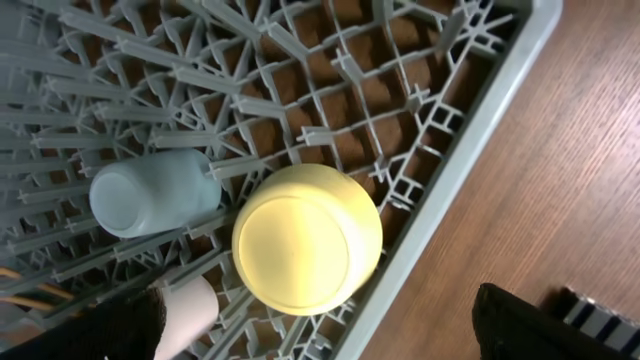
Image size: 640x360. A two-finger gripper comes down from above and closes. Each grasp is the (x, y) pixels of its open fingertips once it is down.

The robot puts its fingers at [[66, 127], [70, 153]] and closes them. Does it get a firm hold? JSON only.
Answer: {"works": true}

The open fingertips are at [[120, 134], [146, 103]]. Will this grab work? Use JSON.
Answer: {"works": false, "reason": "slips"}

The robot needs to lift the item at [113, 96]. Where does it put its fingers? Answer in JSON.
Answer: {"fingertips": [[72, 151], [91, 77]]}

